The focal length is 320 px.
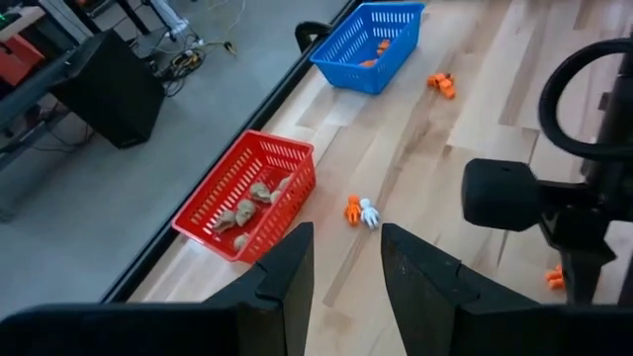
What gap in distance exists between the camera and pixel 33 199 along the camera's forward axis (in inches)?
91.70

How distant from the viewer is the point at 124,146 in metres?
2.295

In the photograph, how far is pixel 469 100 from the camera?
0.401 meters

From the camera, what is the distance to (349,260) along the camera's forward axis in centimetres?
32.8

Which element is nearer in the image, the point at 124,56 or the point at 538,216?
the point at 538,216

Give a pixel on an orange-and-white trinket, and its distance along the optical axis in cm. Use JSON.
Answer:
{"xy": [358, 210], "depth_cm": 34.8}

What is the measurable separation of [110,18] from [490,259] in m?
4.307

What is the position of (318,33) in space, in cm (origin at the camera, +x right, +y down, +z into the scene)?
(-0.1, -27.1, 58.5)

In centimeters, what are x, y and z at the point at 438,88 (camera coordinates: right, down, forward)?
(16.0, -12.4, 42.9)

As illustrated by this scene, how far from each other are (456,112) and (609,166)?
0.241 meters

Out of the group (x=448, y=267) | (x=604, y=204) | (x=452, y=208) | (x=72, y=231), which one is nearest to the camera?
(x=448, y=267)

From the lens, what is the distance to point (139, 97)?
7.530 feet

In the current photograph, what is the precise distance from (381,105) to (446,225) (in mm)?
204

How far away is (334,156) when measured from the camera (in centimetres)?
42.0

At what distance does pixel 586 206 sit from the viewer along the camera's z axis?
18.0 cm

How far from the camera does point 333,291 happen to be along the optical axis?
12.38 inches

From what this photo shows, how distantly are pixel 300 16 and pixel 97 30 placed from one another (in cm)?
169.1

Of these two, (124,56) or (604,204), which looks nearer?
(604,204)
